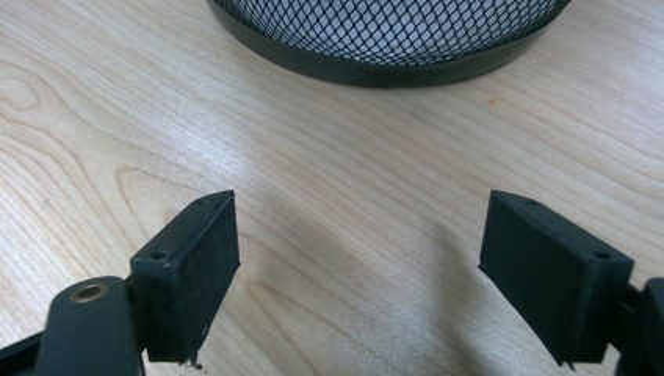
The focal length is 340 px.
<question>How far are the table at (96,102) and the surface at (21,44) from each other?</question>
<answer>Roughly 0.056 meters</answer>
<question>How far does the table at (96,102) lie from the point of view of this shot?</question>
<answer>Roughly 0.141 meters</answer>
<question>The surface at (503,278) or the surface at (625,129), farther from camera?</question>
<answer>The surface at (625,129)</answer>
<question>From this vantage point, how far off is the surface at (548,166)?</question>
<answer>Roughly 0.127 meters</answer>
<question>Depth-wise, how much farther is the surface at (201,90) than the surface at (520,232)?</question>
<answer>Roughly 0.066 meters</answer>
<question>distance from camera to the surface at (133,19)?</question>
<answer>Roughly 0.163 meters</answer>
